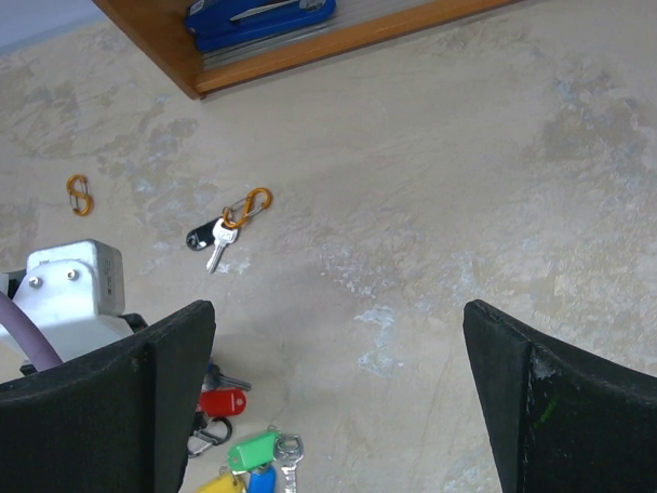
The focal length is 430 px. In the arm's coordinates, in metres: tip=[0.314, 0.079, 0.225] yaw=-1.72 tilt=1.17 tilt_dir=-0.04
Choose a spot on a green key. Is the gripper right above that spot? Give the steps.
Green key: at (253, 453)
Where the gripper would land: (407, 350)
Gap right in the image ~ -0.129 m
Gap up in the image ~ -0.082 m
Image right, in the arm's axes = (cos(yaw), sin(yaw)) = (cos(-1.72), sin(-1.72)) = (-0.149, -0.989)
Image up, in the arm's axes = (-sin(yaw), cos(yaw)) = (0.989, -0.149)
Move = gap right * image right + gap up * image up = -0.129 * (-0.149, -0.989) + (-0.082) * (0.989, -0.149) = (-0.062, 0.140) m
Goal = tip + move = (0.314, 0.079) + (-0.062, 0.140) = (0.252, 0.219) m
Length of the move = sqrt((-0.062)**2 + 0.140**2) = 0.153 m
Lined up (within 0.02 m)? 0.153 >= 0.02, so no
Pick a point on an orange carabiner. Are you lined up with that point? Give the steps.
Orange carabiner: at (249, 202)
Where the gripper would land: (407, 350)
Gap right in the image ~ -0.142 m
Gap up in the image ~ 0.140 m
Image right, in the arm's axes = (cos(yaw), sin(yaw)) = (cos(-1.72), sin(-1.72)) = (-0.149, -0.989)
Image up, in the arm's axes = (-sin(yaw), cos(yaw)) = (0.989, -0.149)
Move = gap right * image right + gap up * image up = -0.142 * (-0.149, -0.989) + 0.140 * (0.989, -0.149) = (0.160, 0.120) m
Goal = tip + move = (0.314, 0.079) + (0.160, 0.120) = (0.474, 0.199) m
Length of the move = sqrt(0.160**2 + 0.120**2) = 0.200 m
Lined up (within 0.02 m)? 0.200 >= 0.02, so no
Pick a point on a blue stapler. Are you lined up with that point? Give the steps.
Blue stapler: at (219, 24)
Where the gripper would land: (407, 350)
Gap right in the image ~ -0.169 m
Gap up in the image ~ 0.324 m
Image right, in the arm's axes = (cos(yaw), sin(yaw)) = (cos(-1.72), sin(-1.72)) = (-0.149, -0.989)
Image up, in the arm's axes = (-sin(yaw), cos(yaw)) = (0.989, -0.149)
Move = gap right * image right + gap up * image up = -0.169 * (-0.149, -0.989) + 0.324 * (0.989, -0.149) = (0.346, 0.119) m
Goal = tip + move = (0.314, 0.079) + (0.346, 0.119) = (0.660, 0.198) m
Length of the move = sqrt(0.346**2 + 0.119**2) = 0.366 m
Lined up (within 0.02 m)? 0.366 >= 0.02, so no
